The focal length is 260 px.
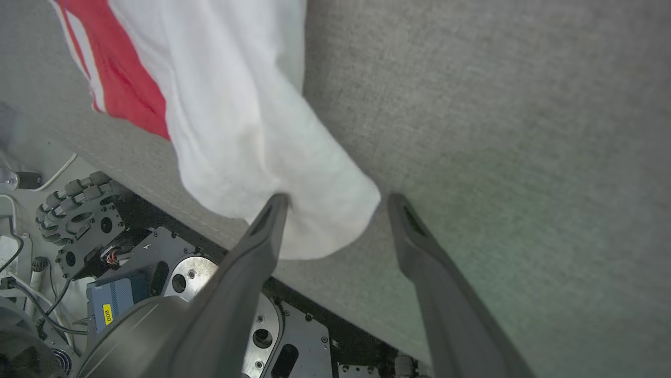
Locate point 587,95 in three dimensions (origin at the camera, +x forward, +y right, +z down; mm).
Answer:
(75, 78, -28)

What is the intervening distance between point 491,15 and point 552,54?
2.2 centimetres

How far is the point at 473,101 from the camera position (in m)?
0.085

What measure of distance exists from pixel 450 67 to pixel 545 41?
0.091 feet

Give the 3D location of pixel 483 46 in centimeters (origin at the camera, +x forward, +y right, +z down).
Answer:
(7.9, 4.7, -4.4)

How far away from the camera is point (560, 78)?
0.076m

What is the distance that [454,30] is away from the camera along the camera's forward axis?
8.0cm

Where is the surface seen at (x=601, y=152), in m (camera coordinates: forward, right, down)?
(0.077, 0.085, -0.011)

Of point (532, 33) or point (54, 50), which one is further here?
point (54, 50)

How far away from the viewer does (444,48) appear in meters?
0.082

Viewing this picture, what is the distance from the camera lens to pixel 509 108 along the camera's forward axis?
0.271 feet

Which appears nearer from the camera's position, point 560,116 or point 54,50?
point 560,116

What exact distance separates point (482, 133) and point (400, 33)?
4.4cm

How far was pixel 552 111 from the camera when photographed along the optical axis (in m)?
0.079

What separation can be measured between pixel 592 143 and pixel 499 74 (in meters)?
0.037

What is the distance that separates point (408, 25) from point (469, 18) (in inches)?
0.74

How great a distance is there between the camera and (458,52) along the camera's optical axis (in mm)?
82

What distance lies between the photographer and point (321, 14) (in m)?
0.092

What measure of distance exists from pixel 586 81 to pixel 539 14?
2.5cm

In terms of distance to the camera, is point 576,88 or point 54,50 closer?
point 576,88

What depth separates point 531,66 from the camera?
77mm
